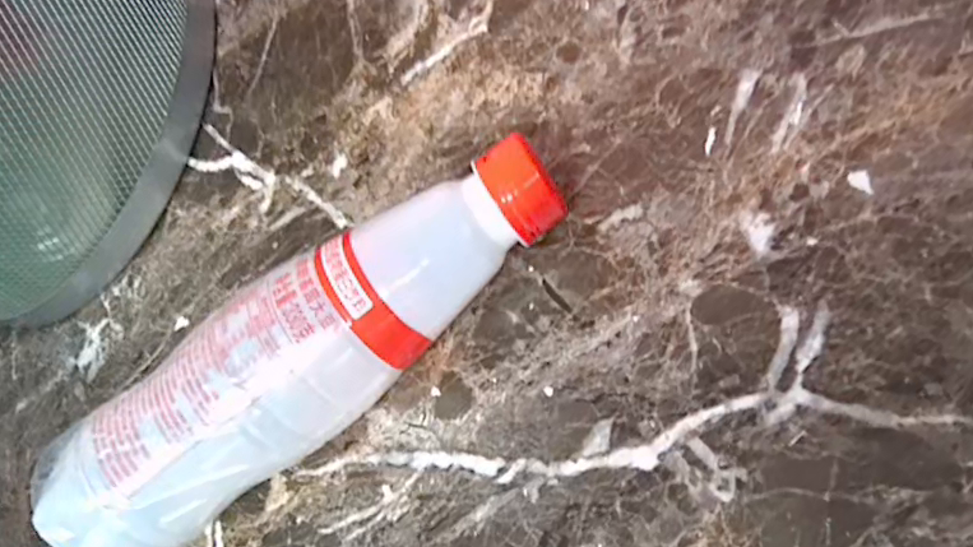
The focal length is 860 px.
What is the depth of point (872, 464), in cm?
22.2
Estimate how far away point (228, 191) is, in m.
0.382
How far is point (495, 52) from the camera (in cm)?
32.1
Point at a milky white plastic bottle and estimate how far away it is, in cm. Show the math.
Pixel: (288, 364)
Endpoints: (46, 540), (546, 176)
Apparent size = √((546 - 46)² + (540 - 176)²) = 618 px
True size ≈ 20.0 cm
Depth = focal length × true size / apparent size = 860 × 20.0 / 618 = 27.8 cm
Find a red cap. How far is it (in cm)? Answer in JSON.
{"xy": [509, 167], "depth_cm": 26.7}
